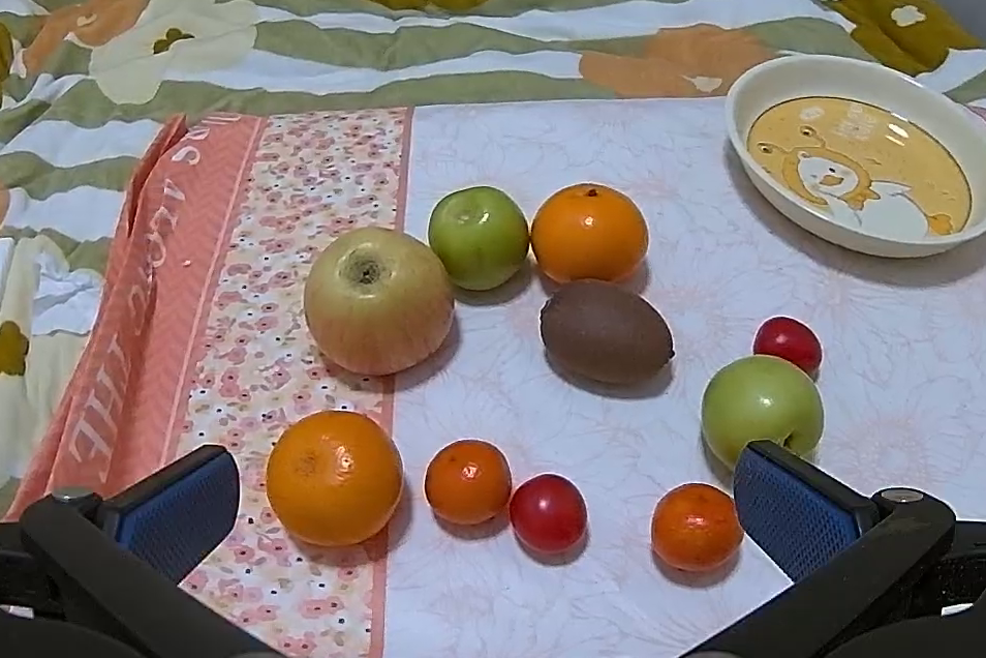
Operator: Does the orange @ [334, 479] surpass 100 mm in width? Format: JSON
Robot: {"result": false}
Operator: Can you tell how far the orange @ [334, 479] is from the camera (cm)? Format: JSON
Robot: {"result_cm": 29.6}
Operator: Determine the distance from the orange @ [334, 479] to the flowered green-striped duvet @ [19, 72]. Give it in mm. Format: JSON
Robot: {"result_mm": 1006}
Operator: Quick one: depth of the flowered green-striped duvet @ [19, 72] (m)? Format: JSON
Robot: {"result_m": 0.972}
